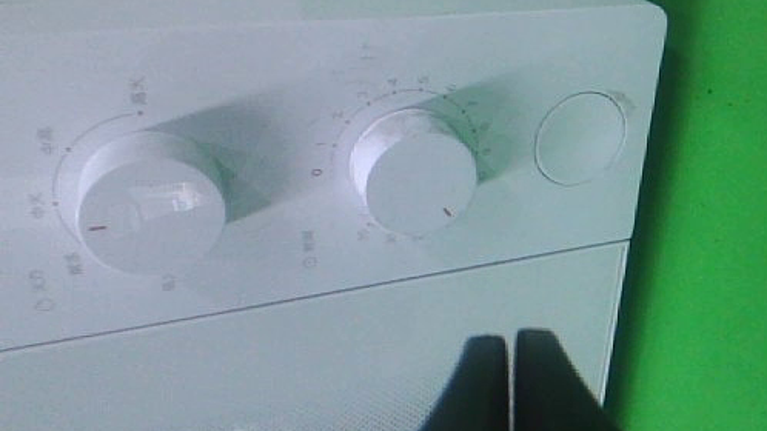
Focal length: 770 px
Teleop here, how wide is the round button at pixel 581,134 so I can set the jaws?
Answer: 34 millimeters
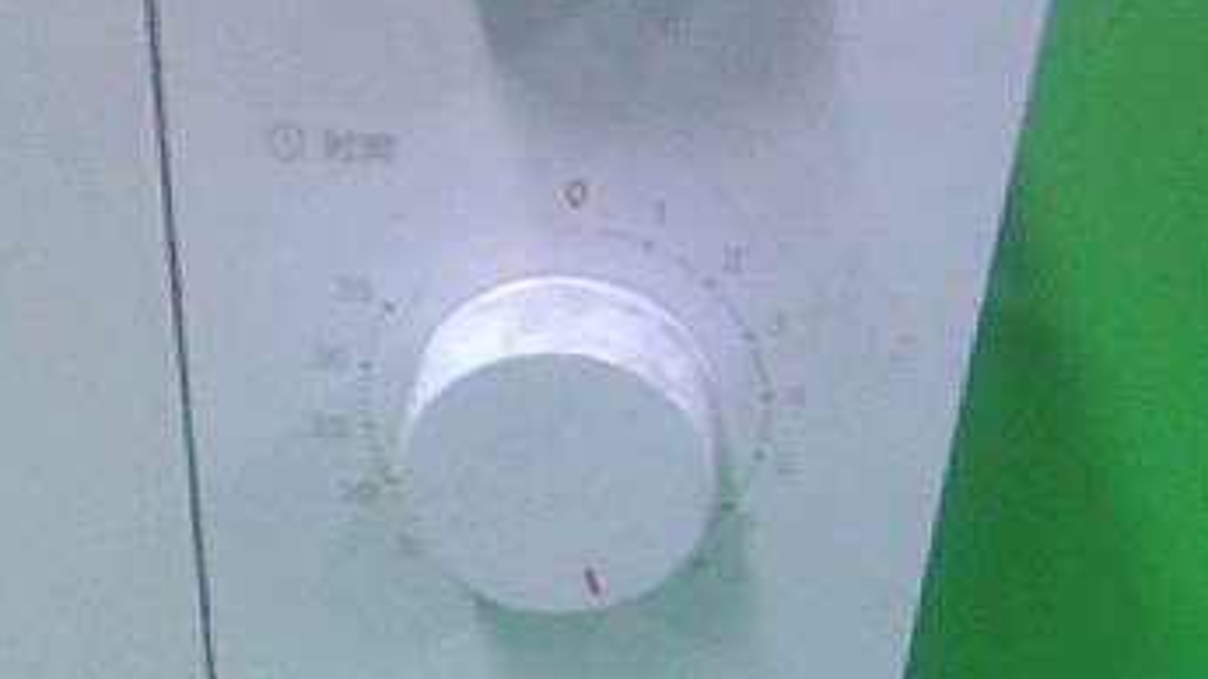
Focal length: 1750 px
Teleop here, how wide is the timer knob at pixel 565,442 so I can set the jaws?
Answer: 35 millimeters
